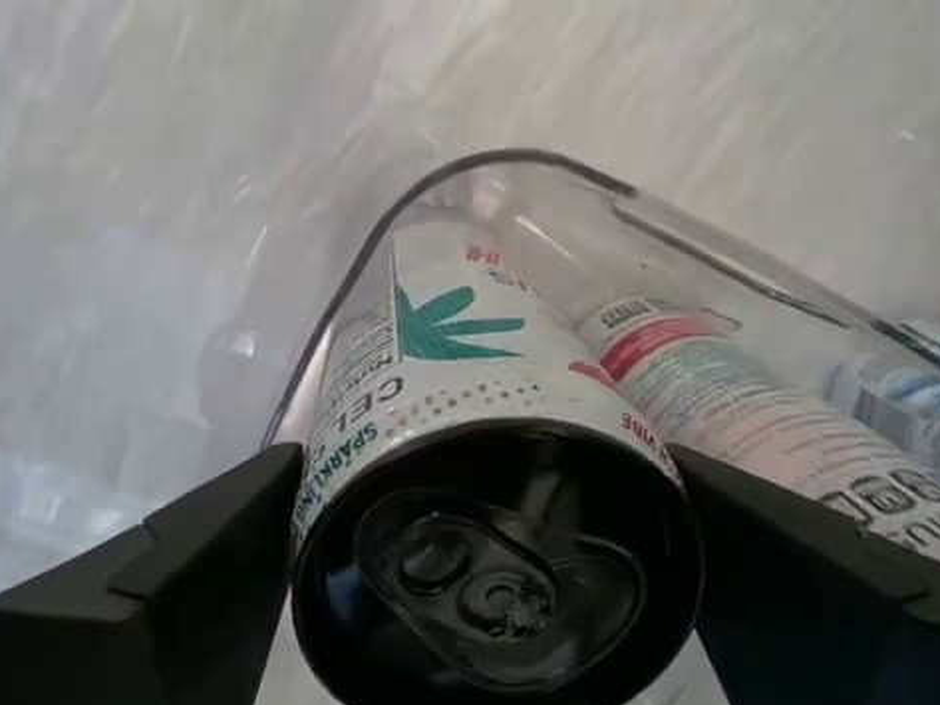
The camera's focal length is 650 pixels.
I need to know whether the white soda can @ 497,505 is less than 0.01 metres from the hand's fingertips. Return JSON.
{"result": false}

